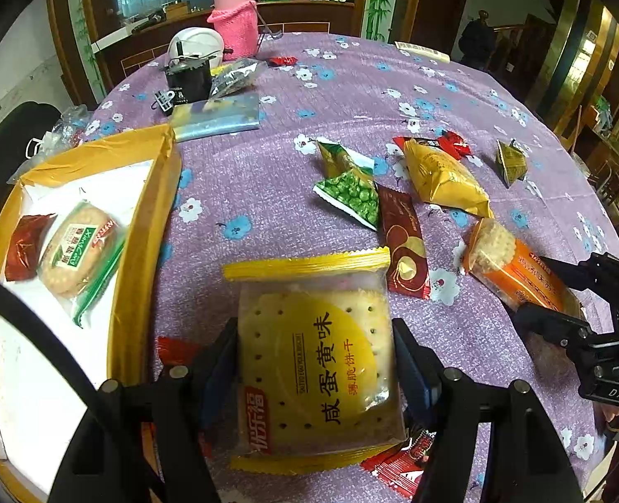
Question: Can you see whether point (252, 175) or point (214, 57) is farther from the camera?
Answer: Point (214, 57), by depth.

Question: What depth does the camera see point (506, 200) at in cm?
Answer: 19.8 cm, roughly.

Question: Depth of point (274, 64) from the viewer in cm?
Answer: It's about 31.4 cm away.

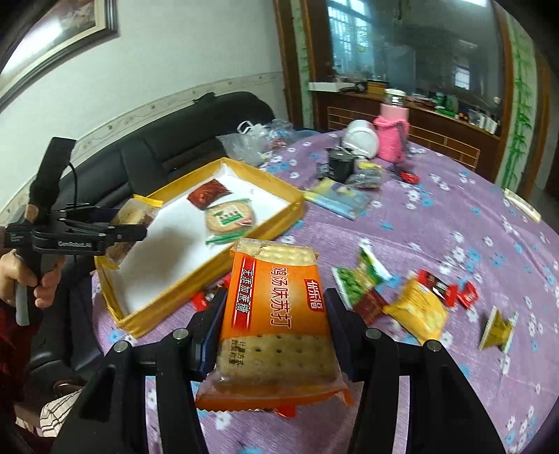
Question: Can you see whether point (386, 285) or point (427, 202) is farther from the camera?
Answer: Point (427, 202), by depth.

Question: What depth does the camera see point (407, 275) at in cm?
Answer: 23.3 cm, roughly.

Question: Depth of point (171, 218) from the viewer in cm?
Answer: It's about 36.3 cm away.

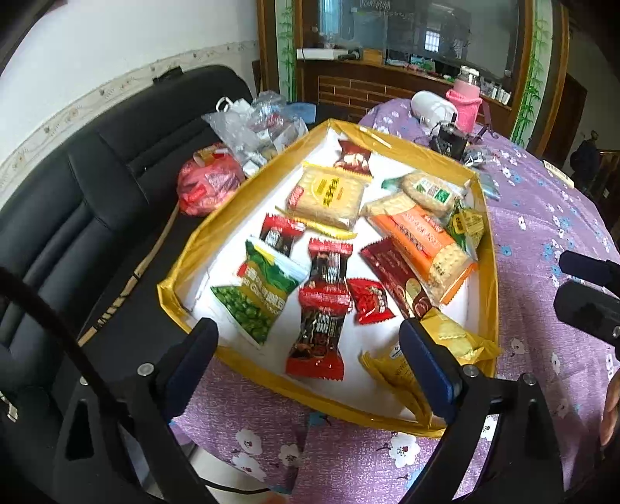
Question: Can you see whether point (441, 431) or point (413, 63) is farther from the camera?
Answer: Point (413, 63), by depth.

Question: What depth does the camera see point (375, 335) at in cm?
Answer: 16.1 cm, roughly.

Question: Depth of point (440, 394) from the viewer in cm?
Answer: It's about 6.3 cm away.

